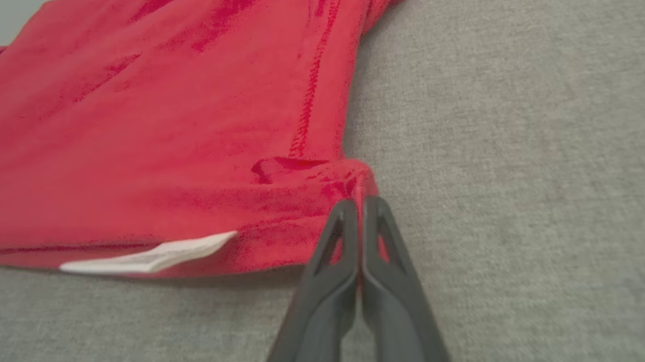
1. At what distance from the camera does the spot at pixel [45, 227] appear?
About 170 millimeters.
2. Relative to the camera, is the spot at pixel [439, 251] nearer than the spot at pixel [164, 196]?
Yes.
3. Need the farther of the spot at pixel [183, 201] and the spot at pixel [498, 132] from the camera.
The spot at pixel [183, 201].
4. For this photo, is the spot at pixel [424, 10] or the spot at pixel [228, 283] closer to the camera?
The spot at pixel [228, 283].
5. dist the spot at pixel [164, 196] to the spot at pixel [228, 283]?
About 48 millimeters.
6. Can you measure the spot at pixel [45, 227] to the spot at pixel [424, 10]?
About 197 millimeters.
